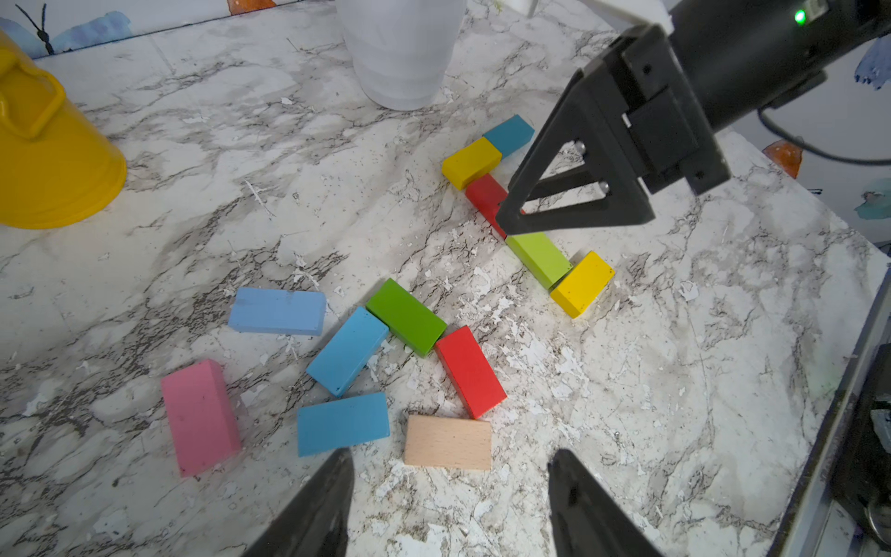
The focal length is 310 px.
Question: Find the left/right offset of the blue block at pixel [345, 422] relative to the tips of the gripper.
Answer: Left by 0.070 m

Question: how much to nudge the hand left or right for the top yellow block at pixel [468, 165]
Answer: Right by 0.020 m

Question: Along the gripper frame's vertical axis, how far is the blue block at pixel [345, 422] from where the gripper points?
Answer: Down by 0.084 m

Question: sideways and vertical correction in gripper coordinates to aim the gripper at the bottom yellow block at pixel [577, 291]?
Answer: Right by 0.114 m; down by 0.044 m

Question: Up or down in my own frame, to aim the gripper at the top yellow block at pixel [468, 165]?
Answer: Up

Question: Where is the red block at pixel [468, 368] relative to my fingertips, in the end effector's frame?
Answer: Right by 0.014 m; down by 0.072 m; forward by 0.121 m

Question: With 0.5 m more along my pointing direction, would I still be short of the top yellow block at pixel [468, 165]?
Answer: No

